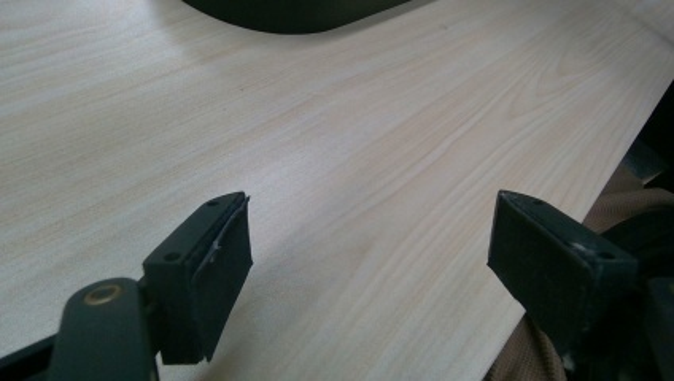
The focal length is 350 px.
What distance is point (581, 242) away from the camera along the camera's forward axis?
2.74 inches

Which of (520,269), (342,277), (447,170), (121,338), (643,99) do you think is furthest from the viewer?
(643,99)

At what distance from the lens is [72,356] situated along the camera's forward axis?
1.94 inches

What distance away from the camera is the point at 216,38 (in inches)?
7.04

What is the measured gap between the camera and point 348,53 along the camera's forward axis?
20.2 cm

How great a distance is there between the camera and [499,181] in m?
0.188

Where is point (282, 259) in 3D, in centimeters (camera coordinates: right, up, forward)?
(-2.1, -2.7, 13.5)

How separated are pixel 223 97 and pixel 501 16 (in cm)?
23.8

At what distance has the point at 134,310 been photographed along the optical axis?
57mm

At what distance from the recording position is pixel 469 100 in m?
0.213

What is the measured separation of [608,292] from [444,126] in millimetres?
144

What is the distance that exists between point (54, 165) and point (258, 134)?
78 mm

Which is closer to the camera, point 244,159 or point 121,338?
point 121,338

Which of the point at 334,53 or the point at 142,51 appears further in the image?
the point at 334,53

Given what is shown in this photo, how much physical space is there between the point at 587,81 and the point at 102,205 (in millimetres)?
327

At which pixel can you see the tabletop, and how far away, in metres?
(358, 135), 0.175 metres

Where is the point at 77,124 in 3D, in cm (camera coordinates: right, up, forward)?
(-10.4, 2.6, 13.7)

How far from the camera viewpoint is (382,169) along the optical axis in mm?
170
